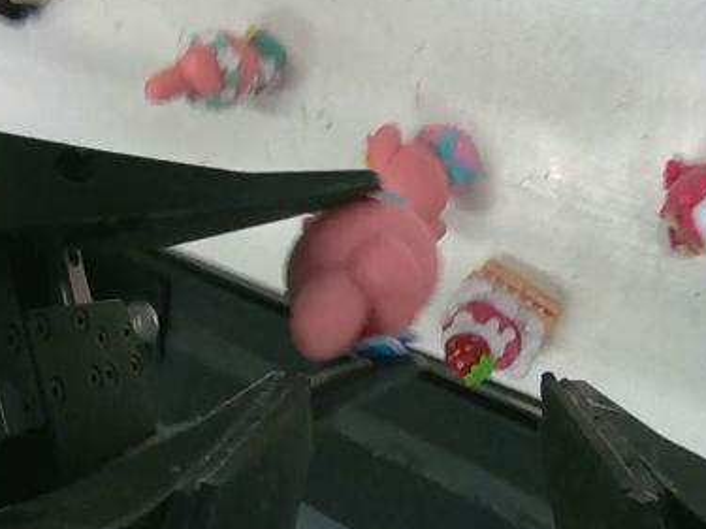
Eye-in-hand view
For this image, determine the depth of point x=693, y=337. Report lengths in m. About 0.340 metres
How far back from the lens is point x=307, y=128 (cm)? About 41.9 centimetres
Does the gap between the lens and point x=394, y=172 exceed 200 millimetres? Yes
